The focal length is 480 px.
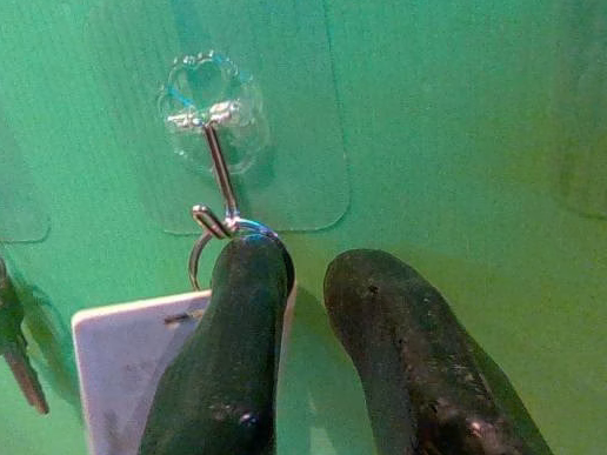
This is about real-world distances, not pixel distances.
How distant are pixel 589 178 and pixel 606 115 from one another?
11 mm

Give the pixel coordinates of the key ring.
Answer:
[208,247]

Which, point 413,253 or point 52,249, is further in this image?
point 52,249

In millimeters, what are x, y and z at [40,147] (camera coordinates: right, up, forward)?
(-74, 23, 128)

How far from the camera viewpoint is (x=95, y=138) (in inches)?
4.73

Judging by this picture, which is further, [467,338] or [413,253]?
[413,253]

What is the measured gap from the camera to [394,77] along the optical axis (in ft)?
0.297

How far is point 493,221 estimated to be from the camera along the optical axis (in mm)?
97

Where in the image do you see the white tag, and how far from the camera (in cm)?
(124, 393), 10.0 cm

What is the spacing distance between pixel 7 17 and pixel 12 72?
1.4cm

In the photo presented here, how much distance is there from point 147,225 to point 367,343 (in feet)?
0.239

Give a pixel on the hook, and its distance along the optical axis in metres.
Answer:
(221, 174), 0.112 metres

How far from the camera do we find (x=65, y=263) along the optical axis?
5.80 inches

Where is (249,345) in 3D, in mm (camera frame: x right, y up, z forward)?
(-8, -17, 66)

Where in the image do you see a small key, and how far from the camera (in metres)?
(1,334), 0.153 metres

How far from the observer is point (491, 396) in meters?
0.062

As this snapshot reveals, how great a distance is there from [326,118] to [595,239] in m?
0.057

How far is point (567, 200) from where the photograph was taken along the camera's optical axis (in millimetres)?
91

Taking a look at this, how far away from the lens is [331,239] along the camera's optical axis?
11.0 cm

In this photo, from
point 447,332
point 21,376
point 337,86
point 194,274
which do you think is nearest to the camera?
point 447,332

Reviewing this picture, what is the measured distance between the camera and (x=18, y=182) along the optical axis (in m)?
0.137
